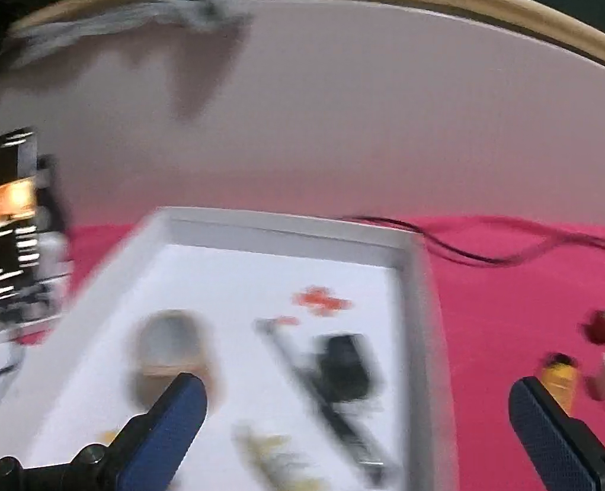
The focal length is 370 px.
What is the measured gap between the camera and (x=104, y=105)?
1.101 feet

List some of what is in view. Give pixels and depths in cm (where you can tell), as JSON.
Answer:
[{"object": "shallow white tray", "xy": [423, 343], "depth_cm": 22.2}, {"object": "dark printed box", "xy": [6, 224]}, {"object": "black block", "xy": [343, 374], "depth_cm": 20.7}, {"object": "long black stick", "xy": [329, 408], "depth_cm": 20.8}]

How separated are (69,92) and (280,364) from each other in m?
0.365

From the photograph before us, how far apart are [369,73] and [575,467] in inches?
14.47

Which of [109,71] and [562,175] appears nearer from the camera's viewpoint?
[109,71]

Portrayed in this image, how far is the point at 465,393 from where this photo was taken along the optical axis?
0.213 m

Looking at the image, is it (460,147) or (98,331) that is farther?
(460,147)

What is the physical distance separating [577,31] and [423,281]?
0.437 metres

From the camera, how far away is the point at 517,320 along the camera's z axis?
27.1 centimetres

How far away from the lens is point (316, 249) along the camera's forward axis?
1.131ft

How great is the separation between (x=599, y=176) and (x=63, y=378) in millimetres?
668

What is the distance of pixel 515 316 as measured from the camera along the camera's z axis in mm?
276

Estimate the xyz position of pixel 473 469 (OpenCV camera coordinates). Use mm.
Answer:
(95, 129, 164)

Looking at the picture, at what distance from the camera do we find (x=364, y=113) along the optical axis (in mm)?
364

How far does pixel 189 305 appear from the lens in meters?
0.289

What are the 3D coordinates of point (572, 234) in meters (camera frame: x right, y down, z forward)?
(0.359, -0.023, 0.394)

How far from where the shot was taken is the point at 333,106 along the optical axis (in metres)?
0.359

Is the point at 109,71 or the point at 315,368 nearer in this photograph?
the point at 315,368
